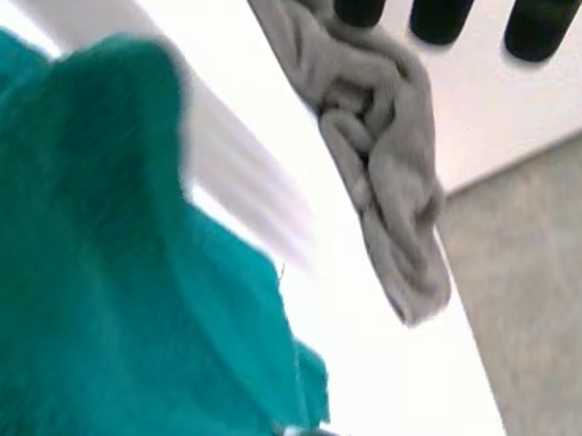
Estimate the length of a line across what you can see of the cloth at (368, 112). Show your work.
Real size ≈ 9.3 cm
Endpoints: (322, 134), (428, 84)
Apparent size = √((428 − 322)² + (134 − 84)²) = 117 px
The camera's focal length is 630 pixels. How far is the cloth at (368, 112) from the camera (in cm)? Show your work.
Distance = focal length × real size / apparent size = 630 × 9.3 / 117 = 50.1 cm
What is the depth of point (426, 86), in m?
0.503
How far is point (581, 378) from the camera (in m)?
0.664
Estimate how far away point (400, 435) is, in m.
0.370
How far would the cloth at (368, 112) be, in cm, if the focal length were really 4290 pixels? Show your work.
Distance = focal length × real size / apparent size = 4290 × 9.3 / 117 = 341.0 cm
